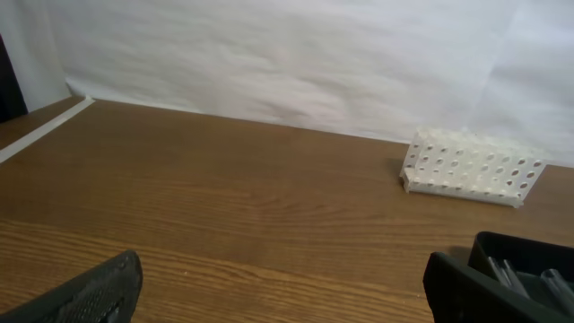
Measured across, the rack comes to 10.0 centimeters.
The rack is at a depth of 43.2 centimeters.
